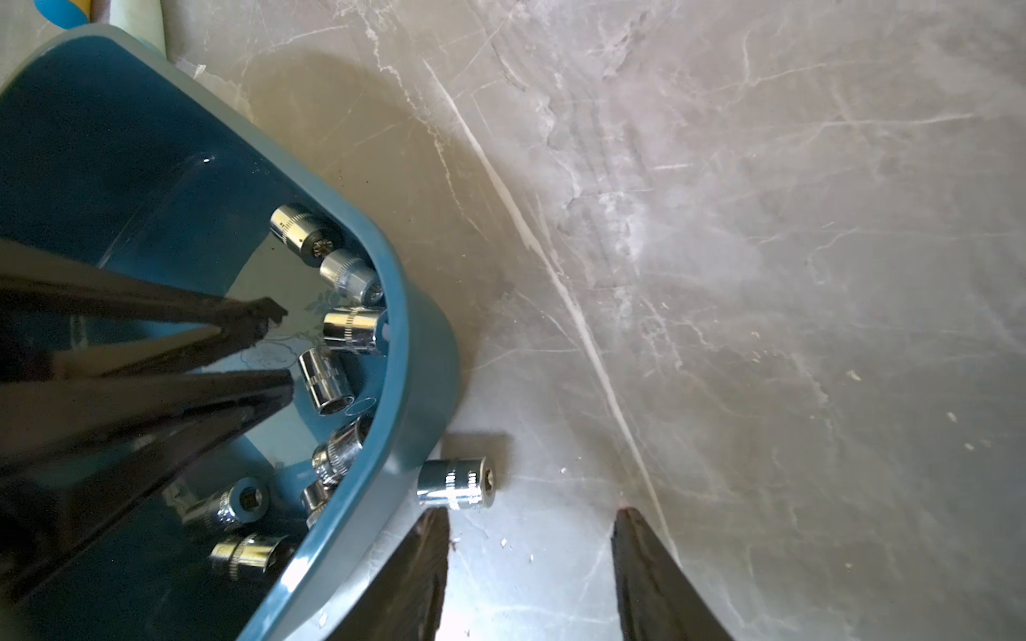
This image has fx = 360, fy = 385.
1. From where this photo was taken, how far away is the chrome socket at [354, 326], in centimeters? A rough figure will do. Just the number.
15
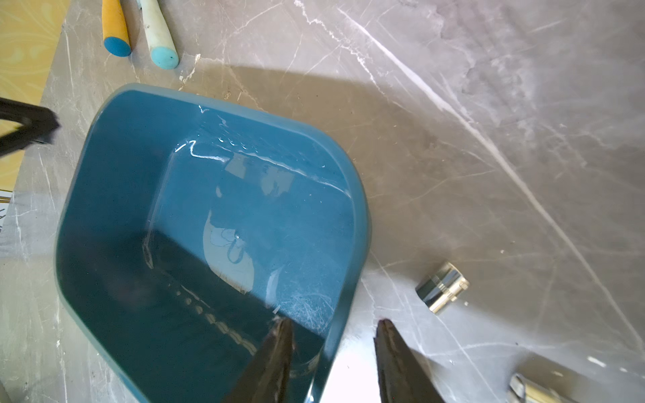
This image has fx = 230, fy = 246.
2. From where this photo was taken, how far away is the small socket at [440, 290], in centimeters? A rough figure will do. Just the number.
13
